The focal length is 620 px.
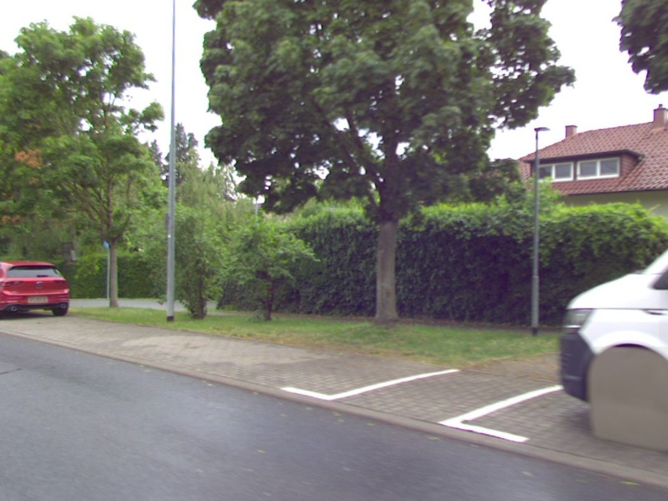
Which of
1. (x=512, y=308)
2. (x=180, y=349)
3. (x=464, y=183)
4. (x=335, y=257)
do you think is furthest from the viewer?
(x=335, y=257)

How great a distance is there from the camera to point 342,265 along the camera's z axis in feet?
60.3

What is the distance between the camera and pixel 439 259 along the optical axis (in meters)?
15.7

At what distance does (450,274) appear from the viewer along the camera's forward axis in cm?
1560

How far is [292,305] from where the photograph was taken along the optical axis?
20633 millimetres

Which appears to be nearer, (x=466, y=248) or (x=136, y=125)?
(x=466, y=248)

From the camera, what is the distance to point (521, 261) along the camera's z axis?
15.1 metres

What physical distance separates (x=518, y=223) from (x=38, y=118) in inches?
572

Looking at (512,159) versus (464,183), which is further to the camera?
(512,159)

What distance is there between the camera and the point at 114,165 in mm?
19452

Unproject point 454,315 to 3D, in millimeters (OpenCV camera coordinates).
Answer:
(3126, 1618, 15683)

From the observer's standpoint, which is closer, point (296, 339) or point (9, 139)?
point (296, 339)

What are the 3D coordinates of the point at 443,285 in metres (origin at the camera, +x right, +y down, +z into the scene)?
(2.85, 0.88, 15.78)

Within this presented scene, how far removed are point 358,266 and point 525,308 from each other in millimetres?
5332

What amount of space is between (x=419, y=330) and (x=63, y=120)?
13616 mm

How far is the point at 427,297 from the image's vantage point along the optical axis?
16363 mm

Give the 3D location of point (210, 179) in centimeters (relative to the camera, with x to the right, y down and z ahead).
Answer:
(-682, -389, 3596)

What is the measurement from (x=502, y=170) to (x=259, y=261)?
6.64 metres

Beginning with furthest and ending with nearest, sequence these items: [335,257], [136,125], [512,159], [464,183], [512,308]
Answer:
1. [136,125]
2. [335,257]
3. [512,308]
4. [512,159]
5. [464,183]

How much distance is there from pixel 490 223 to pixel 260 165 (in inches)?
239

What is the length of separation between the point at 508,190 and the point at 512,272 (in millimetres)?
3721

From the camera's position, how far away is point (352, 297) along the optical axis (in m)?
18.2

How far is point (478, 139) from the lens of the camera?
9.97 meters
